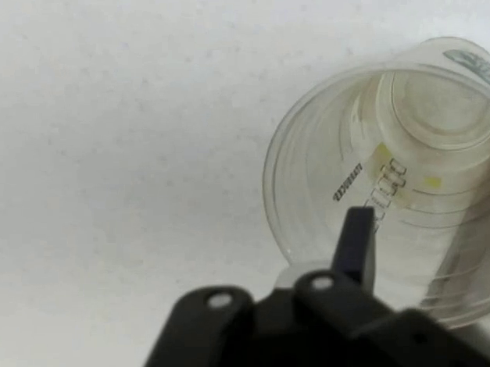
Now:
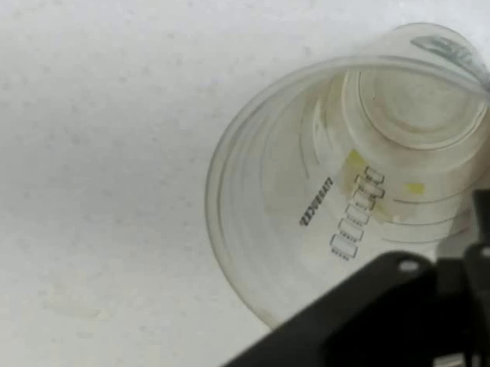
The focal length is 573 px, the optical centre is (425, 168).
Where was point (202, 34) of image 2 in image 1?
[260, 28]
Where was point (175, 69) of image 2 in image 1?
[233, 56]
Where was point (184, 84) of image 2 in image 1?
[240, 70]
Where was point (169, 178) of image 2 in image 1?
[216, 150]
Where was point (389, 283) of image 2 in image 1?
on the gripper
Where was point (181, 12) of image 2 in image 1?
[245, 7]
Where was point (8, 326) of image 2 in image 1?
[63, 265]
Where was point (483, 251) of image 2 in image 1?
on the gripper
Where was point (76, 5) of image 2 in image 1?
out of view
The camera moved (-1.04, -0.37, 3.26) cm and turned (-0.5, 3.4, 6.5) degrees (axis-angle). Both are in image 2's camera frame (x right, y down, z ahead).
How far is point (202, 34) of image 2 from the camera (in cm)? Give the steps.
Same point in image 1: (260, 28)
Lens distortion: small
With the camera's turn undone = (260, 28) rotated by (0.5, -3.4, -6.5) degrees = (207, 42)
Parallax in y = 42 - 34 = 8 px, too small to triangulate
Depth by eye ≈ 27.8 cm
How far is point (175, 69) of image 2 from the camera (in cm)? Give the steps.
Same point in image 1: (233, 56)
Lens distortion: small
With the camera's turn undone = (233, 56) rotated by (0.5, -3.4, -6.5) degrees = (182, 73)
Parallax in x = 182 - 175 = 7 px, too small to triangulate
Depth by eye ≈ 28.5 cm
